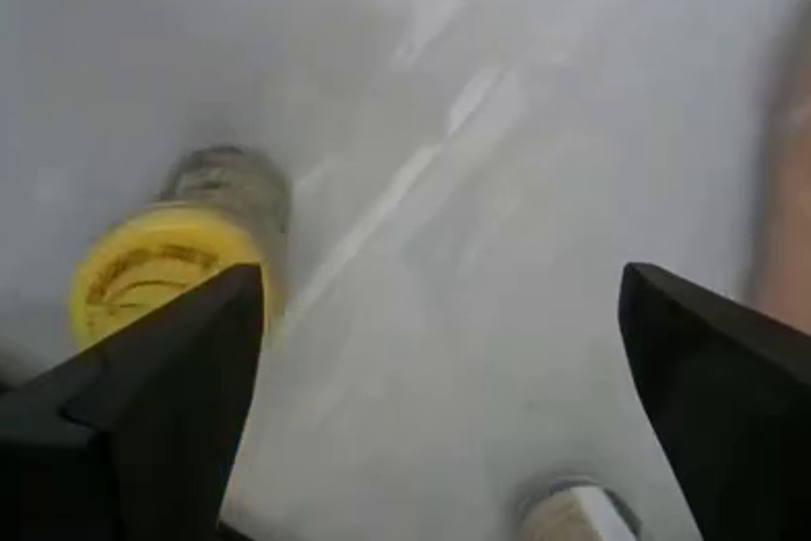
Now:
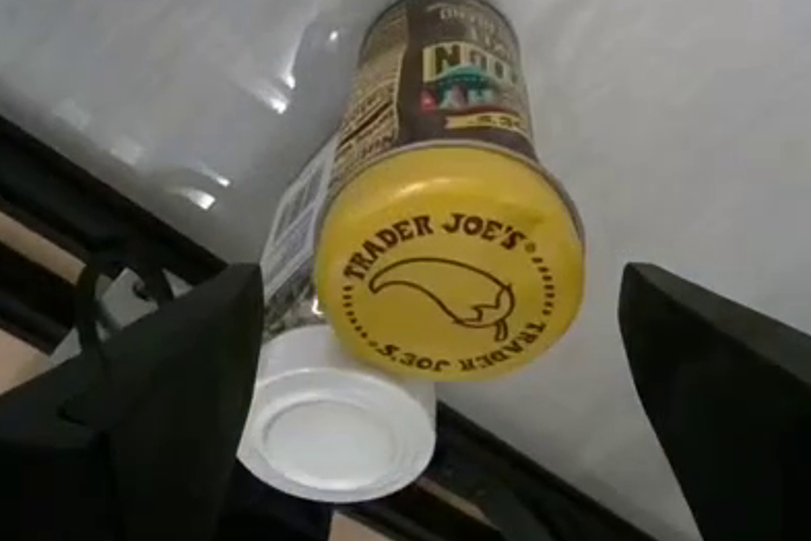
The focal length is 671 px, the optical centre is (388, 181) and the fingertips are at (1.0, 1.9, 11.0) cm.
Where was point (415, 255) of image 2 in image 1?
[135, 279]
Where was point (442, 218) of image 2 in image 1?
[155, 250]
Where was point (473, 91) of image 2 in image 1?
[209, 188]
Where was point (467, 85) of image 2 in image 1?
[206, 185]
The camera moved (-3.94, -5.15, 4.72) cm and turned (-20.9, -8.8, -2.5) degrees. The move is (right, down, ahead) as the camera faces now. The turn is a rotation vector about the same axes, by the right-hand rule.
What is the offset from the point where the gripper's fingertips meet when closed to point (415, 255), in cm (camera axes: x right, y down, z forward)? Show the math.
Match in image 1: (135, 279)
Lens distortion: small
Corrected for the turn = (135, 279) rotated by (20.9, 8.8, 2.5) degrees = (246, 23)
Shift in y = 23 - 255 = -232 px
Pixels from centre = 23 - 181 = -158 px
Depth = (focal length * move down - pixels from centre * move ahead) / shift = (671 * (-5.15) - (-158) * 4.72) / (-232) = (-3455.65 - (-745.76)) / (-232) = -2709.89 / (-232) = 11.7 cm
Right of the camera = (x - centre x) * depth / focal length = (415 - 388) * 11.7 / 671 = 0.5 cm
Down from the camera = (y - centre y) * depth / focal length = (255 - 181) * 11.7 / 671 = 1.3 cm
From the fingertips = (right, down, depth) - fingertips = (0.5, 1.3, 11.7) - (1.0, 1.9, 11.0) = (-0.5, -0.6, 0.7) cm
Between the fingers? maybe
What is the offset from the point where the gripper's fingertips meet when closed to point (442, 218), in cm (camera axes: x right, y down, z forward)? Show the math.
Match in image 1: (155, 250)
Lens distortion: small
Corrected for the turn = (155, 250) rotated by (20.9, 8.8, 2.5) degrees = (264, -5)
Shift in y = -5 - 218 = -223 px
Pixels from centre = -5 - 181 = -186 px
Depth = (focal length * move down - pixels from centre * move ahead) / shift = (671 * (-5.15) - (-186) * 4.72) / (-223) = (-3455.65 - (-877.92)) / (-223) = -2577.73 / (-223) = 11.6 cm
Right of the camera = (x - centre x) * depth / focal length = (442 - 388) * 11.6 / 671 = 0.9 cm
Down from the camera = (y - centre y) * depth / focal length = (218 - 181) * 11.6 / 671 = 0.6 cm
From the fingertips = (right, down, depth) - fingertips = (0.9, 0.6, 11.6) - (1.0, 1.9, 11.0) = (-0.1, -1.3, 0.6) cm
Between the fingers? maybe
